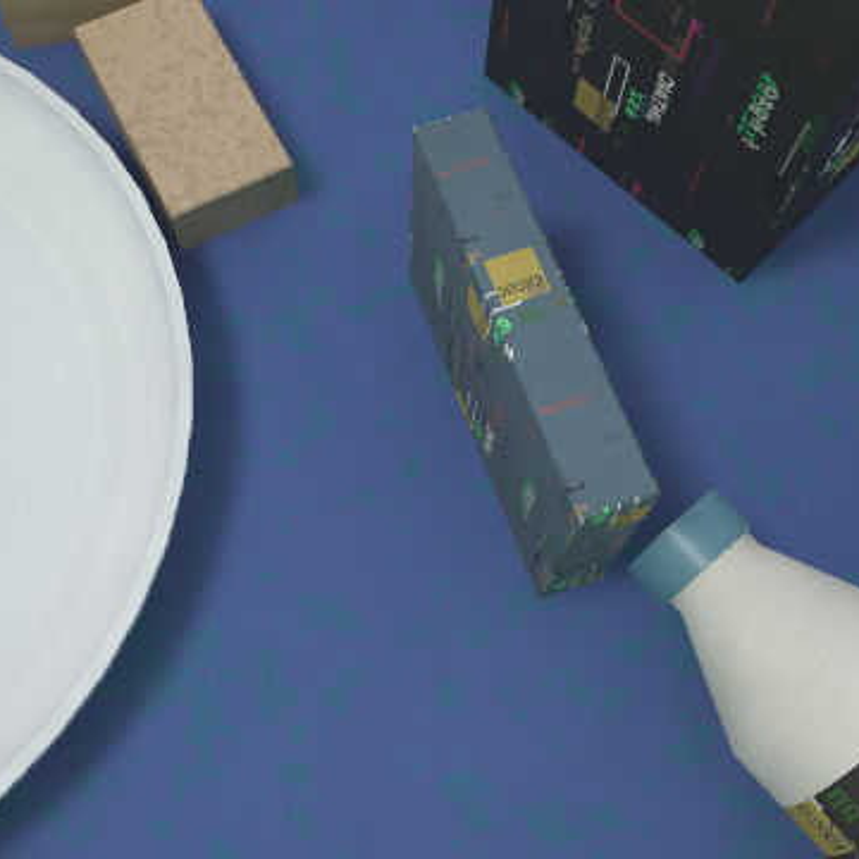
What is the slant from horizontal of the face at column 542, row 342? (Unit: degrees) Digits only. 0
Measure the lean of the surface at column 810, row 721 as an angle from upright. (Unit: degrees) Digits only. 54
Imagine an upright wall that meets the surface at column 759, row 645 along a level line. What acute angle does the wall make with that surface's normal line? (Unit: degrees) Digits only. 38
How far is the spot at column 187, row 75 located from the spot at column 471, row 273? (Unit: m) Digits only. 0.133
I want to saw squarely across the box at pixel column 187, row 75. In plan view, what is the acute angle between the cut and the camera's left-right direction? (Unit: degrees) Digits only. 32
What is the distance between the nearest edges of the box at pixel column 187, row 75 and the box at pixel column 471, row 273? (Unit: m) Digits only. 0.042
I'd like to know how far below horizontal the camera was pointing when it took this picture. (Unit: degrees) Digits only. 70
